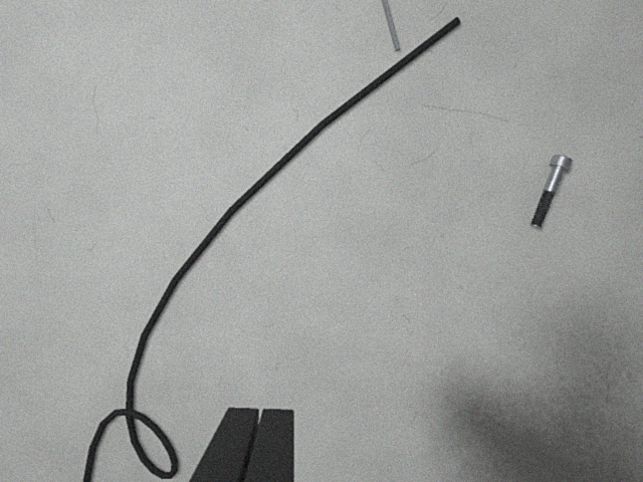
Using depth, how far is the bolt seen at [551, 188] from the hex key seen at [391, 25]? (in cm) Just the number.
Answer:
14.4
Guess how far the hex key seen at [391, 25] is from the lens. (in cm) Just the number.
Answer:
27.9
So how far is point [47, 11] from point [324, 161]? (in cm) Just the number.
Answer:
19.6
camera to the bolt seen at [551, 188] distance pls
(in cm) Just the number.
Answer:
28.5
Quick one: depth of point [47, 11]? (in cm) Just the number.
Answer:
27.9
Let me know the depth of point [631, 371]. (in cm) Just the number.
Answer:
31.0
